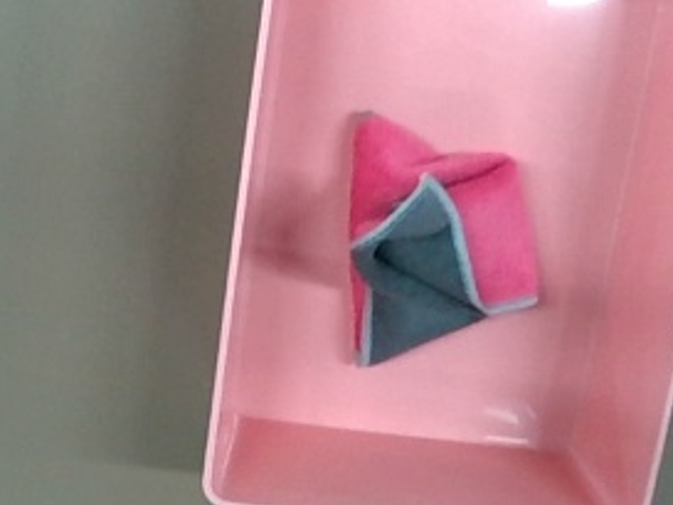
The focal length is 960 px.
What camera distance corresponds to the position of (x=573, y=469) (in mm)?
604

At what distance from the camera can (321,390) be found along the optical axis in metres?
0.602

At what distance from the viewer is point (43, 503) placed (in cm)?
60.7

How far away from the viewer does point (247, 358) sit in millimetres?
593

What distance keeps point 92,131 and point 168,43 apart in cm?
6.9

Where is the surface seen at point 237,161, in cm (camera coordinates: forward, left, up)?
(56.6, 5.9, 5.5)

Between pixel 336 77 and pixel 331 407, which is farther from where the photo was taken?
pixel 331 407

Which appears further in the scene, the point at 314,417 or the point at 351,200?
the point at 314,417

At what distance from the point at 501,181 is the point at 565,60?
86 mm

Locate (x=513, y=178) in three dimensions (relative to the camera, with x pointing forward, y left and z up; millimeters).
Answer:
(551, -102, 43)

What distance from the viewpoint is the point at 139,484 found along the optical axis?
608mm

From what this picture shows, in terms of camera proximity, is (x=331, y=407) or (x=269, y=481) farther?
(x=331, y=407)

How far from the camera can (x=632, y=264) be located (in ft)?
1.860

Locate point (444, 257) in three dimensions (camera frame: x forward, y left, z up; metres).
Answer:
(0.524, -0.059, -0.002)

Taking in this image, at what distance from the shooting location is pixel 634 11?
560 mm

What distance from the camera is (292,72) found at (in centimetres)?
55.5

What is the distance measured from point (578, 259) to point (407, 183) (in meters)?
0.134

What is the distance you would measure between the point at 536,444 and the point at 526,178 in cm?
17.3

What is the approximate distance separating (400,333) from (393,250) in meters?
0.068

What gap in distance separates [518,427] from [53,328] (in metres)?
0.299

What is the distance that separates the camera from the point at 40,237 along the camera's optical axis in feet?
1.863
